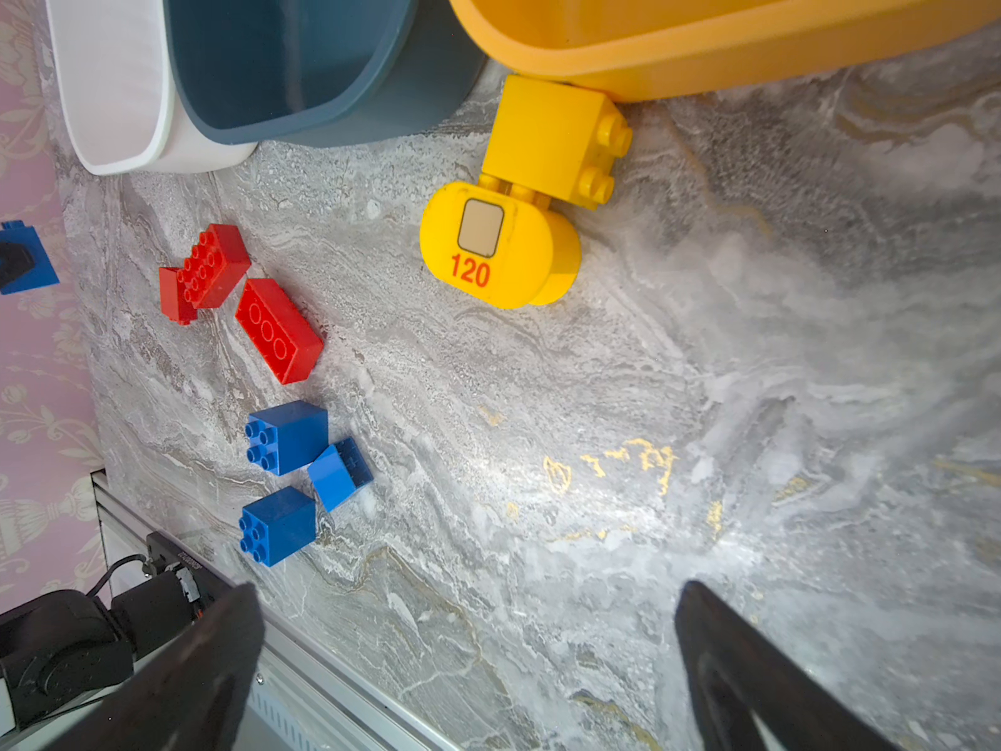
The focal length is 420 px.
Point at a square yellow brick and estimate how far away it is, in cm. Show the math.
Location: (550, 136)
Opposite edges: (495, 122), (621, 157)
Apparent size = √((621 - 495)² + (157 - 122)²) = 131 px
Actual size ≈ 4.9 cm
Depth = focal length × actual size / apparent size = 420 × 4.9 / 131 = 15.7 cm
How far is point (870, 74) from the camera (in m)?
0.123
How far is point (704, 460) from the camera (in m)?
0.164
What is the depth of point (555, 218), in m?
0.163
